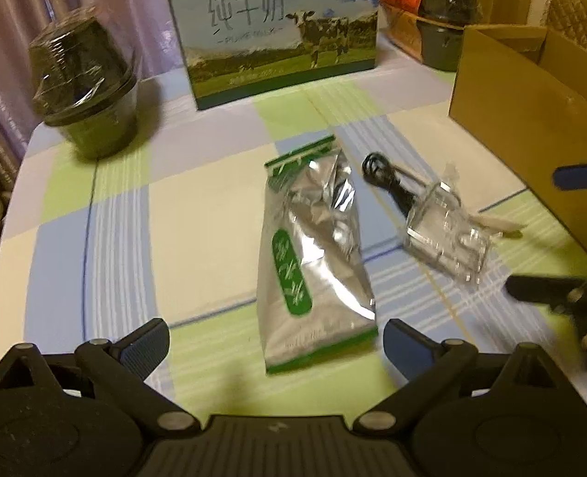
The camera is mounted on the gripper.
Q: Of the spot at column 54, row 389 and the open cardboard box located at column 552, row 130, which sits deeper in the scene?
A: open cardboard box located at column 552, row 130
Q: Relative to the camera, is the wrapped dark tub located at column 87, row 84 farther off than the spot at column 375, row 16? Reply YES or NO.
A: NO
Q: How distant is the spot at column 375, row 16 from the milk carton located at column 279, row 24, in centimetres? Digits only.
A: 14.1
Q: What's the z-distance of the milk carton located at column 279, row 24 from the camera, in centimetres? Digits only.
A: 36.4
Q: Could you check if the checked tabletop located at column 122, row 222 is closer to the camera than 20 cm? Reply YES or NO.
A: NO
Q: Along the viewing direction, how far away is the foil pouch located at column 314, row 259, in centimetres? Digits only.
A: 22.4
